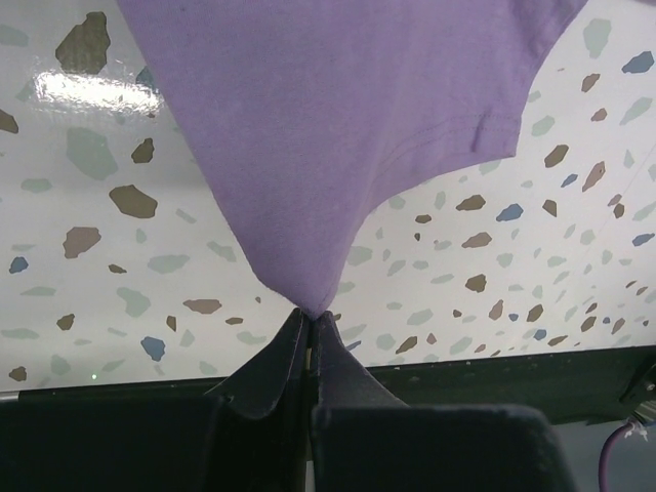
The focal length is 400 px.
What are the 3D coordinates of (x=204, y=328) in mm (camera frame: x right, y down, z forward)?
(-80, 48, 244)

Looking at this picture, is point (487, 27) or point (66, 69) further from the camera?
point (487, 27)

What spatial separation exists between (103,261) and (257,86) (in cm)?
11.9

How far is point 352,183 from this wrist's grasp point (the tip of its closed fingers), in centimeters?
6.9

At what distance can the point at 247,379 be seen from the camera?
3.21 inches

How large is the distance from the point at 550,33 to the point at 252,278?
199 mm

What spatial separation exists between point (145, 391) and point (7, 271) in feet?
0.369

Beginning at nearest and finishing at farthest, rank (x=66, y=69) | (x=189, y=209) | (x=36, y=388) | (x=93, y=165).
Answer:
(x=66, y=69) → (x=93, y=165) → (x=189, y=209) → (x=36, y=388)

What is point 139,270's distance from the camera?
21.0cm

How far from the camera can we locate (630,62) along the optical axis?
21.4 centimetres

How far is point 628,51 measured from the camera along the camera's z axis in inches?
8.28

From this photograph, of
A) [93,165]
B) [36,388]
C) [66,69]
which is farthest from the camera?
[36,388]

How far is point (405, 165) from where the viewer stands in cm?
21.3

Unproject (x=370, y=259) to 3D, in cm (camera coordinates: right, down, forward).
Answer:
(2.2, 0.6, 24.6)

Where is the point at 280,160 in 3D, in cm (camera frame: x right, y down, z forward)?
(-2.4, -4.0, 17.8)

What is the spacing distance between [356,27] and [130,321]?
19.4 cm

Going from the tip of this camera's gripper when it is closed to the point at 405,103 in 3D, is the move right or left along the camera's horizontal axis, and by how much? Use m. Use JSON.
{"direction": "right", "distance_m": 0.043}

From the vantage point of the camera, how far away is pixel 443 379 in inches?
13.34

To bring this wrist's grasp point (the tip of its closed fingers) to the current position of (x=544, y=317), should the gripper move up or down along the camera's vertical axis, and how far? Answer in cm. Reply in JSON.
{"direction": "down", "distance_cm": 3.2}

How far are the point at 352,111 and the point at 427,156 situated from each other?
0.054 metres

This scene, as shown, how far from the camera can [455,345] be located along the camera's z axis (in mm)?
320

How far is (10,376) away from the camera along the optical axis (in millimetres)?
228

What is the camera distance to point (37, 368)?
9.02 inches

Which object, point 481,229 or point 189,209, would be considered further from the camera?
point 481,229

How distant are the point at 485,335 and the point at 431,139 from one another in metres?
0.184

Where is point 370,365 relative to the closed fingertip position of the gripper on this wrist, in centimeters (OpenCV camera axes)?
(3.6, 6.5, 15.8)
